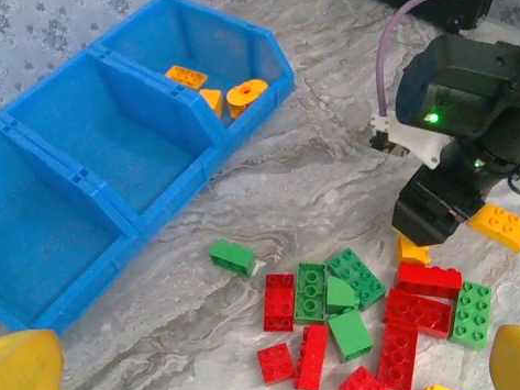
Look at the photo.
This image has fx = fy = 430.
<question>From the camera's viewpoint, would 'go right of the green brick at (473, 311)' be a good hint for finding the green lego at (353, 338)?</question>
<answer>no</answer>
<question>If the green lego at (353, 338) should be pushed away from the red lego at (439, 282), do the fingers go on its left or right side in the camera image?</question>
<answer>right</answer>
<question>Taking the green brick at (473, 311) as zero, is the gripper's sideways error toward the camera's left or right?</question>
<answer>left</answer>
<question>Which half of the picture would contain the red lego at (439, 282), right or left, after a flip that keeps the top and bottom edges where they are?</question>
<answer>left</answer>
